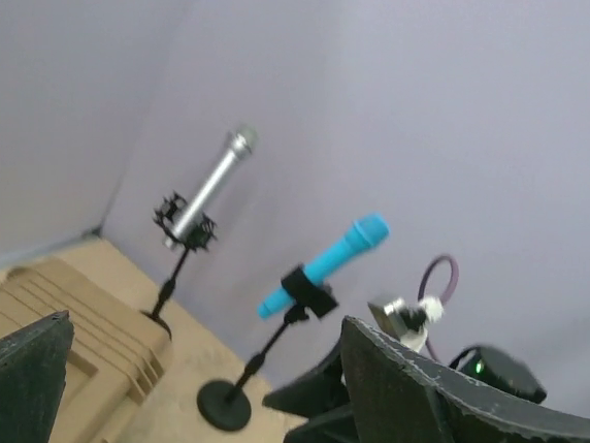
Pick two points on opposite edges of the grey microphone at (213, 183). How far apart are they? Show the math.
Real size ≈ 22.6 cm
Endpoints: (173, 248), (250, 127)
Apparent size = √((250 − 173)² + (248 − 127)²) = 143 px
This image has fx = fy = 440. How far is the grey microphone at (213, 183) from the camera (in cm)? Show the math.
Distance from the camera = focal length × real size ÷ apparent size = 440 × 22.6 ÷ 143 = 69.5 cm
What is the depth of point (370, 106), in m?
0.76
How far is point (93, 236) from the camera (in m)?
1.10
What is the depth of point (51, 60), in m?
0.69
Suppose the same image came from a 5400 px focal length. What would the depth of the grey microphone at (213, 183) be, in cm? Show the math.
Distance from the camera = focal length × real size ÷ apparent size = 5400 × 22.6 ÷ 143 = 853.4 cm
